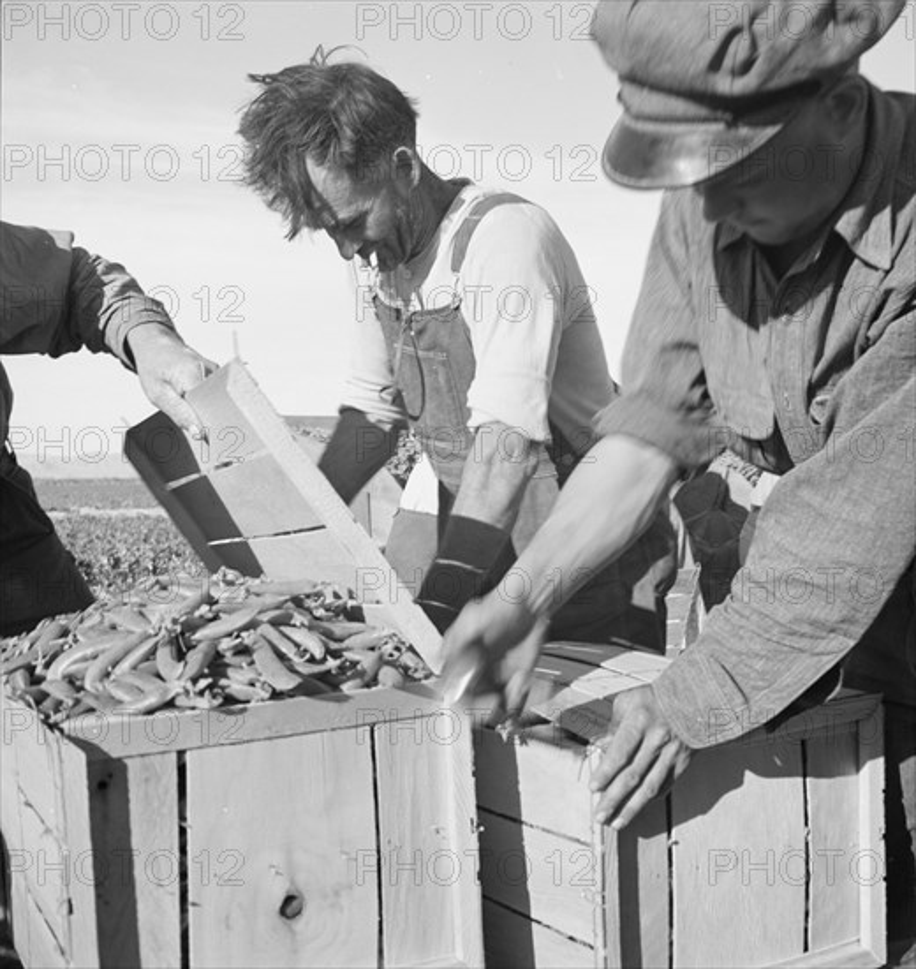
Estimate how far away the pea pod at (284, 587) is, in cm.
273.2
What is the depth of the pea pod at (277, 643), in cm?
242.0
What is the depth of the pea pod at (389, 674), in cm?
238.7
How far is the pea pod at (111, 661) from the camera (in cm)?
245.7
